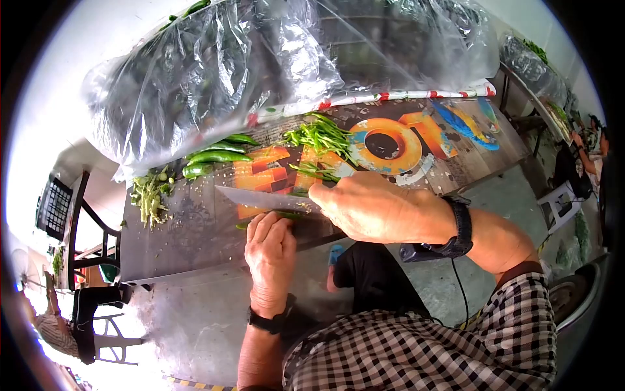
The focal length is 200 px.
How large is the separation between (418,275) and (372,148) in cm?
85.2

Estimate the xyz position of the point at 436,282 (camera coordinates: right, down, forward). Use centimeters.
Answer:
(68.2, 44.1, 87.4)

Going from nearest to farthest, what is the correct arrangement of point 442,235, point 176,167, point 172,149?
1. point 442,235
2. point 172,149
3. point 176,167

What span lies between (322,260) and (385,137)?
77.9 centimetres

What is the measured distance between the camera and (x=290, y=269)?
27.3 cm

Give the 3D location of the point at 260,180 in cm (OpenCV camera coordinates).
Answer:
(-9.2, -3.8, 35.0)

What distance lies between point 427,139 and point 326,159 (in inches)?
8.65

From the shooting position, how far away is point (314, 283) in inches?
36.59

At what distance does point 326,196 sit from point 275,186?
0.160m

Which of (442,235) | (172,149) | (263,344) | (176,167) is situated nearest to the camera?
(442,235)

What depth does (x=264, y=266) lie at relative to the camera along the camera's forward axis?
247 mm

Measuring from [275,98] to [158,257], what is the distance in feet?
1.347

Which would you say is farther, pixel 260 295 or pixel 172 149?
pixel 172 149

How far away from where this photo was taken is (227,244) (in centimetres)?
31.0

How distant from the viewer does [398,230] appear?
0.553ft

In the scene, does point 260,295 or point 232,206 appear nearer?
point 260,295

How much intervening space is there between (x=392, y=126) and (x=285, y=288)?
0.362 meters

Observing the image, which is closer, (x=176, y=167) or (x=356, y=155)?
(x=356, y=155)

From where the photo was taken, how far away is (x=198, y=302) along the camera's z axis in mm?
966

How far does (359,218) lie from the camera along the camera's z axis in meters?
0.184

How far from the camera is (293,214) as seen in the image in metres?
0.300

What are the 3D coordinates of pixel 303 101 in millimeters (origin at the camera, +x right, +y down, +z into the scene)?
(-17, -204, 372)

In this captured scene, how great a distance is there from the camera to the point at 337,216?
19.7 centimetres
